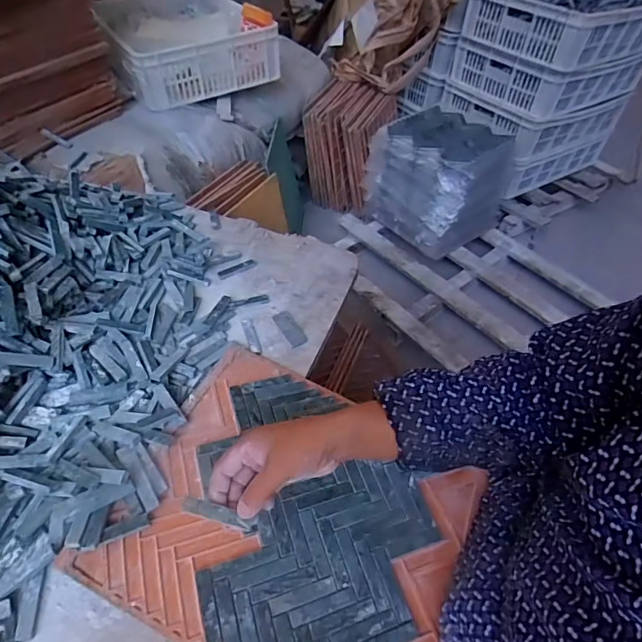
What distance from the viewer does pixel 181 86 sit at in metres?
1.152

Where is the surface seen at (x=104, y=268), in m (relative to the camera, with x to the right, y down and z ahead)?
(-0.311, -0.076, 0.644)

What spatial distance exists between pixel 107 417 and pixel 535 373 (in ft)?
1.476

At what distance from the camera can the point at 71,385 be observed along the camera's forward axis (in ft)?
1.779

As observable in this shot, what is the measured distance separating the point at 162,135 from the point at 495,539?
1.083 meters

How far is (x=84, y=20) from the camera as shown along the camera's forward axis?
937mm

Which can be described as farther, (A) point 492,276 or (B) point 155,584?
(A) point 492,276

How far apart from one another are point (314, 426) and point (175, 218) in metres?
0.516

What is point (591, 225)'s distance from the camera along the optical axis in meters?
1.588

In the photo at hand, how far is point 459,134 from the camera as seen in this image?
4.056 feet

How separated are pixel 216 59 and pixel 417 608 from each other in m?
1.257

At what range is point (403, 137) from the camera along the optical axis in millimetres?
1230

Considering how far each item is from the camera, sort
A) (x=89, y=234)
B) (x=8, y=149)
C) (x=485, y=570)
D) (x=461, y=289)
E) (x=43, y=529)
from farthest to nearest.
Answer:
(x=461, y=289) > (x=8, y=149) > (x=89, y=234) > (x=43, y=529) > (x=485, y=570)

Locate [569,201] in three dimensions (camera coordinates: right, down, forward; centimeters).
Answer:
(88.8, -42.7, 159.7)

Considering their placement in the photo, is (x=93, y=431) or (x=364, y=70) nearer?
(x=93, y=431)

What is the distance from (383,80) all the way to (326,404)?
4.927ft

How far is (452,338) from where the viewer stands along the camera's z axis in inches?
48.53

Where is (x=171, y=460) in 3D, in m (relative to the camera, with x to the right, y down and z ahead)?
(-0.161, 0.150, 0.481)

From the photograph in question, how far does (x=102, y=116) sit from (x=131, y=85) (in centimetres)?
10.6

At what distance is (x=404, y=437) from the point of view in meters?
0.380

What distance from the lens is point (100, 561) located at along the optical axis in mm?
412

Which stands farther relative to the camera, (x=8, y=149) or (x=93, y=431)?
(x=8, y=149)

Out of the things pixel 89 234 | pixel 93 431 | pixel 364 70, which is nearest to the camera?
pixel 93 431
